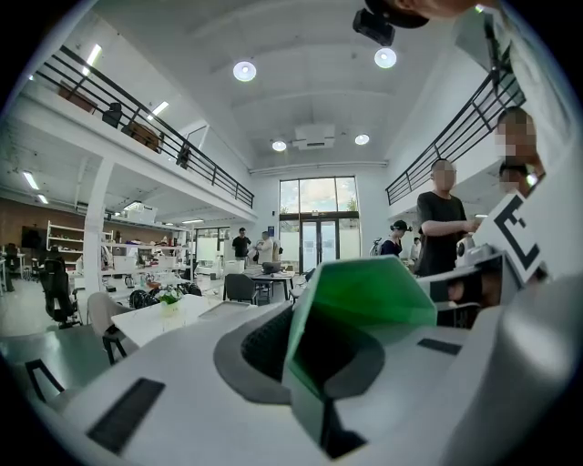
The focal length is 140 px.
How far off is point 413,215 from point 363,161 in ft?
10.354

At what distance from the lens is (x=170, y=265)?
2.206 metres

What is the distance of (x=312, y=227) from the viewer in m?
5.839

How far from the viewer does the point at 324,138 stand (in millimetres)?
4481

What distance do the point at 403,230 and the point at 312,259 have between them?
165.13 inches

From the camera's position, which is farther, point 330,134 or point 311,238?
point 311,238

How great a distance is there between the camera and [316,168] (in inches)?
224.78

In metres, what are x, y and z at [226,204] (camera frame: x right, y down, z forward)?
(-2.033, -0.943, 3.974)

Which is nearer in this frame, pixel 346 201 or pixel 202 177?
pixel 202 177

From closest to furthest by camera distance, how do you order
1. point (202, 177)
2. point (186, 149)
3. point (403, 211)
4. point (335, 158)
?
point (186, 149)
point (202, 177)
point (403, 211)
point (335, 158)

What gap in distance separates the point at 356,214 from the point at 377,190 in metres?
1.418

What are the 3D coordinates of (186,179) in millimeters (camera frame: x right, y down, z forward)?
(-2293, -1196, 2437)

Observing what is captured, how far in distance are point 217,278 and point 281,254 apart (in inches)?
123.88

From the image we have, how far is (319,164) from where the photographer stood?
5.315 m

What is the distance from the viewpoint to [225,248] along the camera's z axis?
5.701 m

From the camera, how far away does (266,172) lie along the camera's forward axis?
6.004 meters

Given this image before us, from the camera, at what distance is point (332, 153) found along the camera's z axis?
542.7 centimetres

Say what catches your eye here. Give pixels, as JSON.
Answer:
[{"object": "cup", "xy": [365, 299]}]
